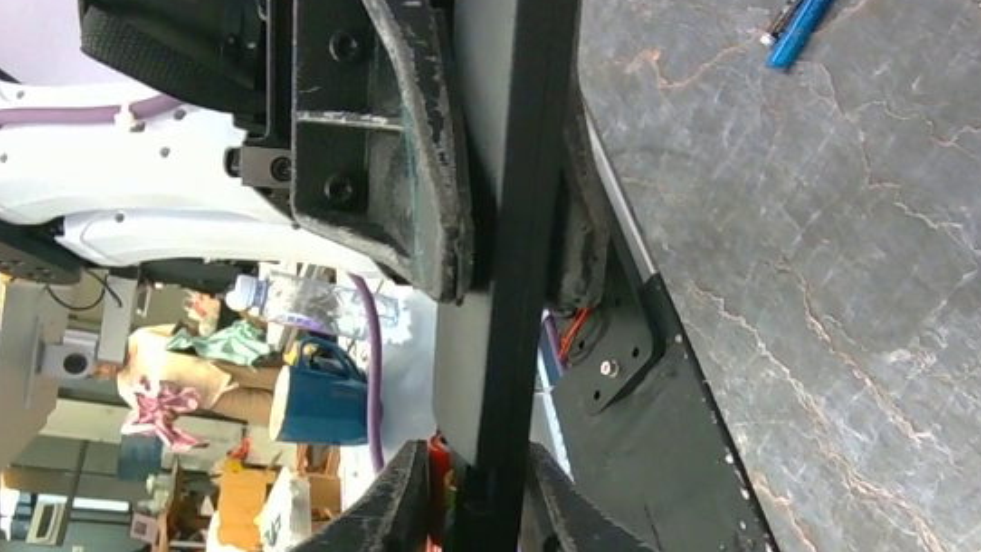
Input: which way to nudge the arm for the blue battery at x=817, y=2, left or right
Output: right
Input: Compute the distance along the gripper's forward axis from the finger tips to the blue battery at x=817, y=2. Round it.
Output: 0.25 metres
